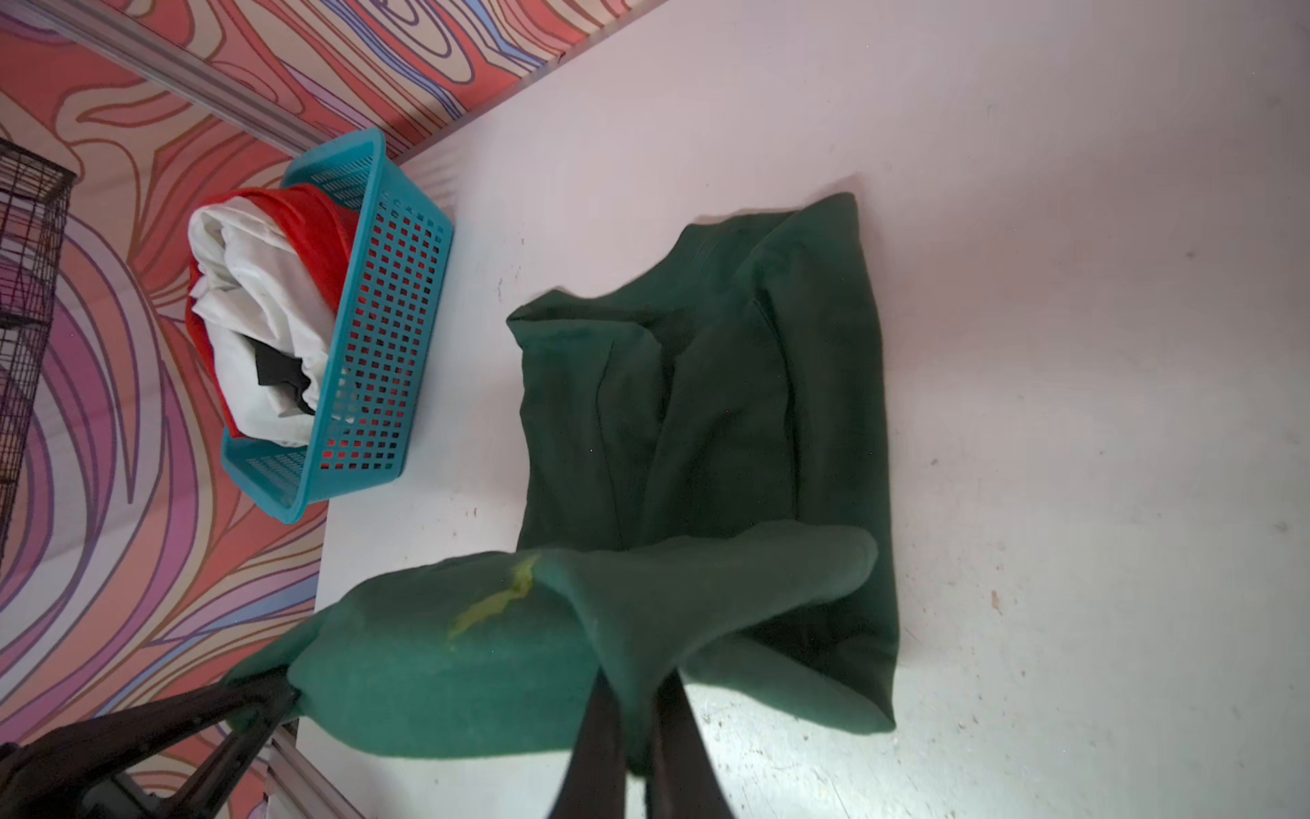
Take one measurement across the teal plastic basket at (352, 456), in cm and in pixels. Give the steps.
Real size ≈ 31.7 cm
Edge pixels: (298, 518), (384, 146)
Size in the image = √((384 - 298)² + (518 - 146)²) = 382 px
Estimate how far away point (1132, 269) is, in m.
0.197
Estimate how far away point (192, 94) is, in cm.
53.8
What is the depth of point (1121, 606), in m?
0.185
